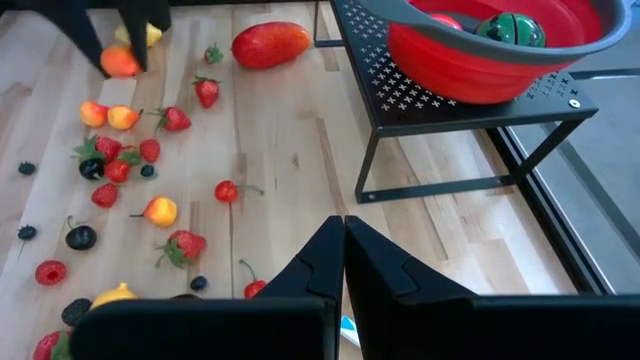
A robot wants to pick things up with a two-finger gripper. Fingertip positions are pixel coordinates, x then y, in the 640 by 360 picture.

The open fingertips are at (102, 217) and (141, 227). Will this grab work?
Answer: No

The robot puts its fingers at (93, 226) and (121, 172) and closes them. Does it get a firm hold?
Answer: No

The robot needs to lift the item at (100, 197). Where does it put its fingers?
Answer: [[76, 200], [139, 195]]

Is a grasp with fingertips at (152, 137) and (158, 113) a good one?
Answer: No

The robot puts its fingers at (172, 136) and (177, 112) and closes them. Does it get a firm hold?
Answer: Yes

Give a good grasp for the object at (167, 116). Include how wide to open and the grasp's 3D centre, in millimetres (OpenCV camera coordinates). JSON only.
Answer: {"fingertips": [[152, 123], [197, 123]], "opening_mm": 57, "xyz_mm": [-185, -73, 422]}

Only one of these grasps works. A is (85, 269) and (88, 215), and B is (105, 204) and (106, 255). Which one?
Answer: A

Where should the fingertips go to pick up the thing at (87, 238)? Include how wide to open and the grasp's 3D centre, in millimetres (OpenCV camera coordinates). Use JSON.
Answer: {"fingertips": [[62, 236], [105, 248]], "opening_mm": 49, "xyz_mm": [-239, 65, 331]}

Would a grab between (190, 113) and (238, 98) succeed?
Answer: No

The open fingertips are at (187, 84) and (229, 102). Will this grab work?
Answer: Yes

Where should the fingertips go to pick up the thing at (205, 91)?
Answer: [[190, 100], [227, 92]]

